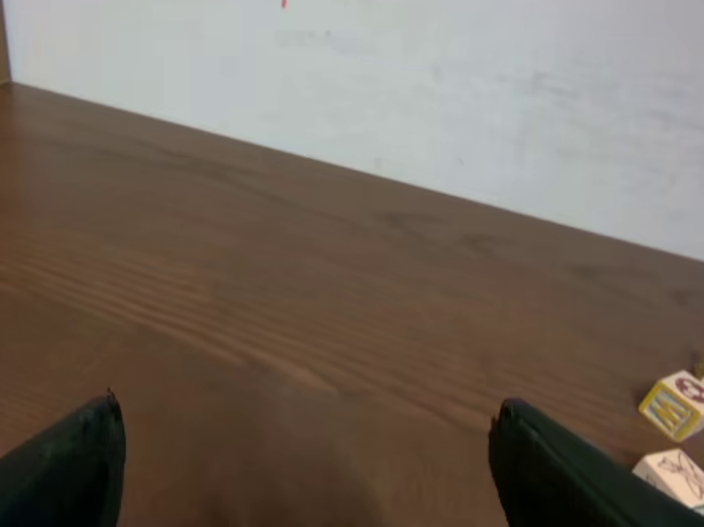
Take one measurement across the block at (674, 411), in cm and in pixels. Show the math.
Real size ≈ 4.0 cm
Edge pixels: (661, 428), (700, 382)
Apparent size = √((700 - 661)² + (428 - 382)²) = 60 px
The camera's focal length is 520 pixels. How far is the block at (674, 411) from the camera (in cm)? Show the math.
Distance = focal length × real size / apparent size = 520 × 4.0 / 60 = 34.7 cm
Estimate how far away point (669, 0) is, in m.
0.465
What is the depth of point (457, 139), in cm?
57.2
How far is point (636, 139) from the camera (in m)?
0.527
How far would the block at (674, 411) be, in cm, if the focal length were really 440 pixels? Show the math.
Distance = focal length × real size / apparent size = 440 × 4.0 / 60 = 29.3 cm
